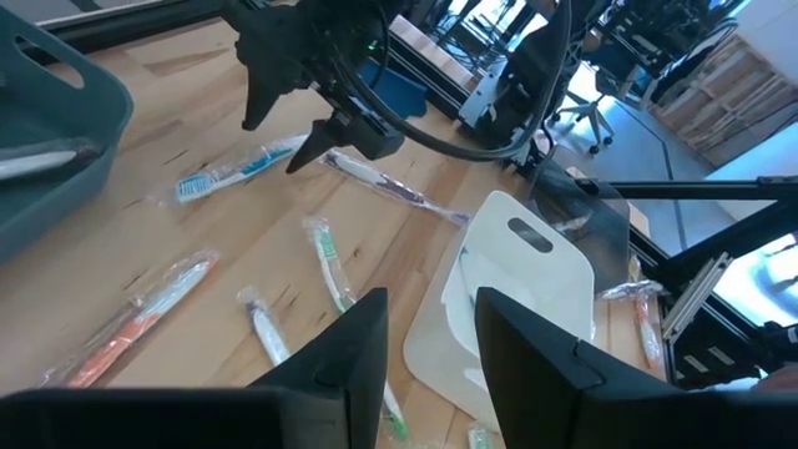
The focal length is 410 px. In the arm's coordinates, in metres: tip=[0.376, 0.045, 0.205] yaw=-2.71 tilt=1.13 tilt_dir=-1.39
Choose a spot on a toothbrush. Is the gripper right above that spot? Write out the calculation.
Toothbrush: pixel (201, 185)
Where the gripper would land: below the image
Offset right in the image: about -0.096 m
Offset up in the image: about 0.193 m
Image right, in the arm's axes = (cos(yaw), sin(yaw)) = (cos(-2.71), sin(-2.71)) = (-0.908, -0.418)
Image up, in the arm's axes = (-sin(yaw), cos(yaw)) = (0.418, -0.908)
Move = offset right * image right + offset up * image up = -0.096 * (-0.908, -0.418) + 0.193 * (0.418, -0.908) = (0.168, -0.135) m
Goal = tip + move = (0.376, 0.045) + (0.168, -0.135) = (0.544, -0.090) m
Length of the move = sqrt(0.168^2 + (-0.135)^2) = 0.216 m
Lined up (within 0.02 m)? 0.216 >= 0.02, so no
